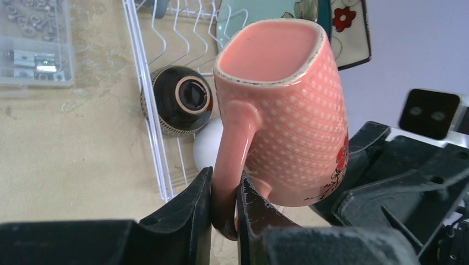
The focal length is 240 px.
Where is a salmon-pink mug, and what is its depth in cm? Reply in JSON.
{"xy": [279, 88], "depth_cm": 9.8}
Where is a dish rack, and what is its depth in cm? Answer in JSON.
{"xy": [189, 13], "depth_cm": 43.5}
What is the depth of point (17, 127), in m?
0.29
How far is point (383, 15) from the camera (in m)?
0.56
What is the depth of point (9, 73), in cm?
27.5
